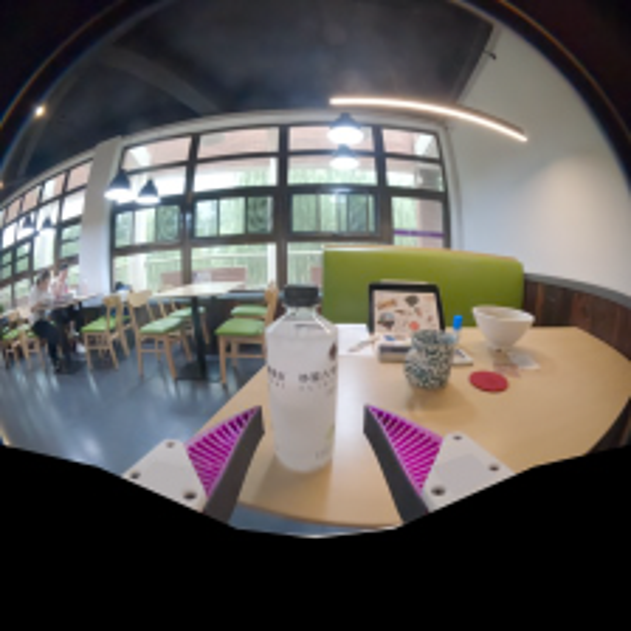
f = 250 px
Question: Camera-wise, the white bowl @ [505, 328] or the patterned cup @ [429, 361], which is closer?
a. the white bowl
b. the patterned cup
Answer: b

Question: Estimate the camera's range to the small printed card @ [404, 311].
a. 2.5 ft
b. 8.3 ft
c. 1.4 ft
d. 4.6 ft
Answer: a

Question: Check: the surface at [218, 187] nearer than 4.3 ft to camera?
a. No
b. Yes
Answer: a

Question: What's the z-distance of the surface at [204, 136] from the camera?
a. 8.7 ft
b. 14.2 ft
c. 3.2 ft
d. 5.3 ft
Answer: a

